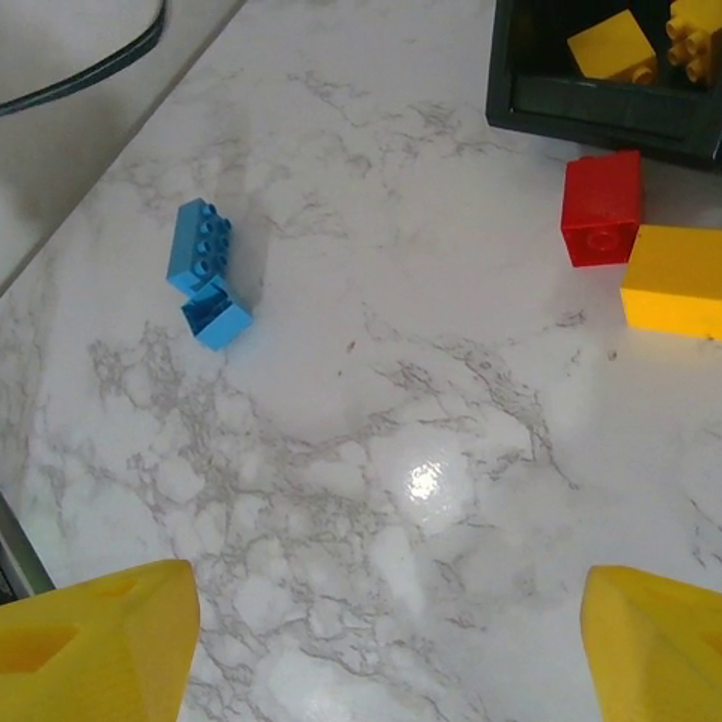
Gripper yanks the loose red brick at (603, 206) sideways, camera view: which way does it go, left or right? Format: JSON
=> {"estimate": "left"}
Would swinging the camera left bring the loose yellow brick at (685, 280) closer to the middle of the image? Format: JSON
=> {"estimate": "no"}
